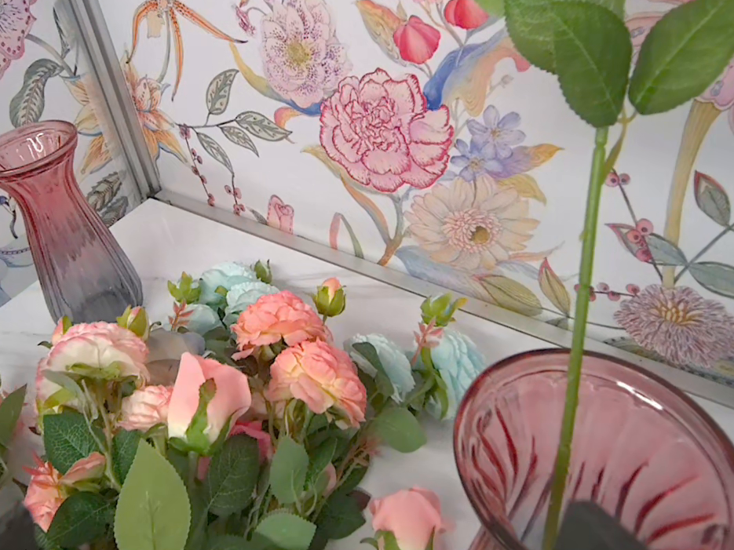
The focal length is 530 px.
Question: camera to the vase at 700,449 distance pls
Measure in millimetres. Digits only.
Answer: 219

Question: The point at 410,165: less than 800 mm from camera?
Answer: Yes

Question: How far does the point at 12,153 lie from the point of view of this shot? Measure in millimetres. Digits only.
Answer: 471

Question: How much more distant than the point at 486,111 is the point at 381,167? Measure in millimetres. Digits only.
Answer: 93

Question: Which is closer to where the photo was taken from, the point at 713,426 or the point at 199,231?
Answer: point at 713,426

